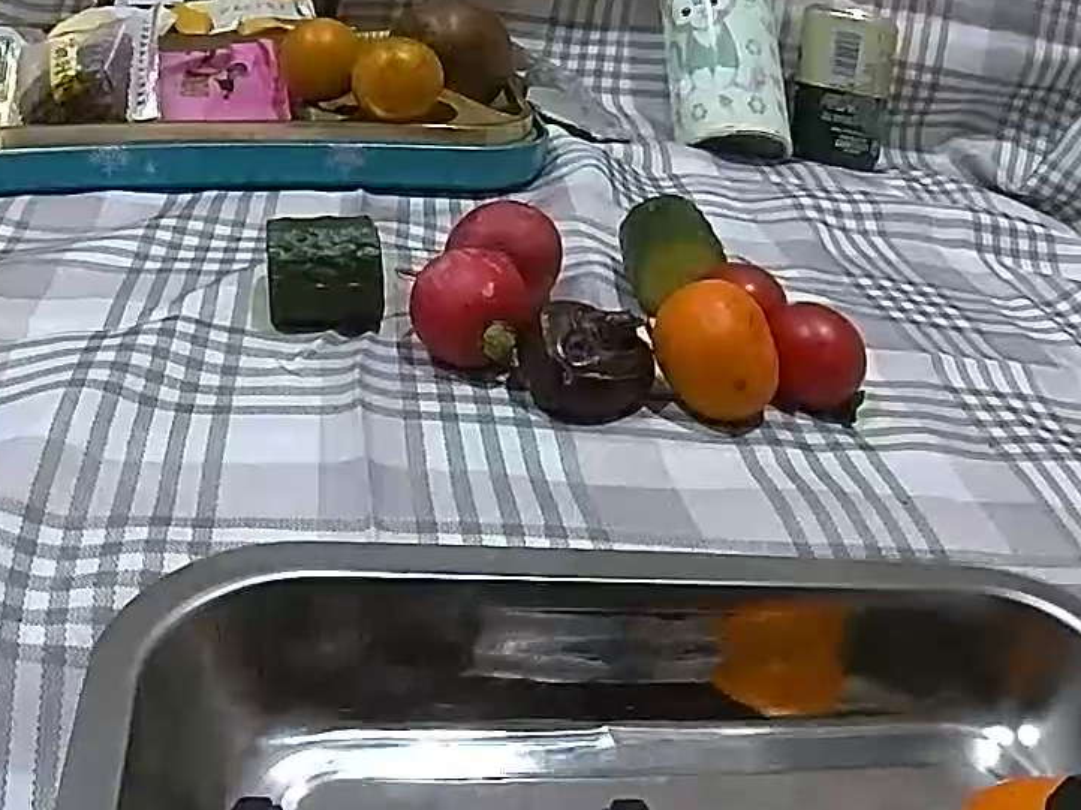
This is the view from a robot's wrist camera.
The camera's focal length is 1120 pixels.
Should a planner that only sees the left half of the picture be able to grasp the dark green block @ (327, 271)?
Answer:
yes
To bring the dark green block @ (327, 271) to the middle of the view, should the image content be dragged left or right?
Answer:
right
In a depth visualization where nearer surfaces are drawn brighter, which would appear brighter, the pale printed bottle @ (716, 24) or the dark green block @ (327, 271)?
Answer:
the dark green block
